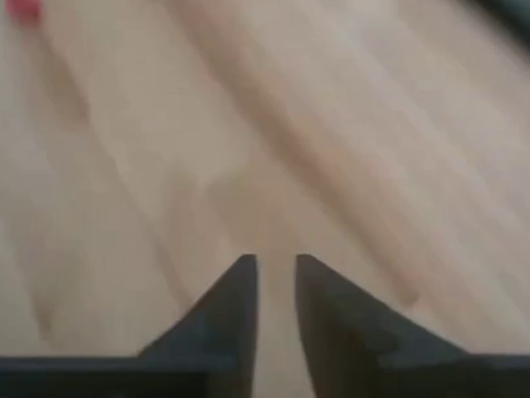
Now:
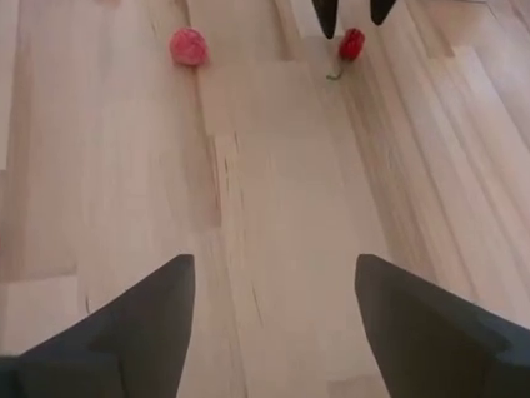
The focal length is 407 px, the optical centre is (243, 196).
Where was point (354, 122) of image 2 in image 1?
[174, 16]
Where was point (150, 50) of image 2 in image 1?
out of view
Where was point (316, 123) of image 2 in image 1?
[145, 26]
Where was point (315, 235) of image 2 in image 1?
[165, 101]
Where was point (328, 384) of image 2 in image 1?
[200, 191]
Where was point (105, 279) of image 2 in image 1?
[10, 182]
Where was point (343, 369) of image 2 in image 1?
[209, 178]
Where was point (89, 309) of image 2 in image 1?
[4, 206]
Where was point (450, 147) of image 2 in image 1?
[254, 10]
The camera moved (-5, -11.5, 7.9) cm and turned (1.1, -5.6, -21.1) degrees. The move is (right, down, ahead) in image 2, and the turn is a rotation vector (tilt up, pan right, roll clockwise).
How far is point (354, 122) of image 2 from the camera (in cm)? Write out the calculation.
Match in image 1: (174, 16)
Lens distortion: small
Corrected for the turn = (174, 16) rotated by (-1.1, 5.6, 21.1) degrees = (281, 20)
Parallax in y = 20 - 122 = -102 px
Pixels from centre = 20 - 196 = -176 px
Depth = (focal length * move down - pixels from centre * move ahead) / parallax = (407 * (-11.5) - (-176) * 7.9) / (-102) = (-4680.5 - (-1390.4)) / (-102) = -3290.1 / (-102) = 32.3 cm
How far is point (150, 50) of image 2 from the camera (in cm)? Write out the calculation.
Match in image 1: out of view, so can't triangulate
Depth by eye ≈ 33.1 cm
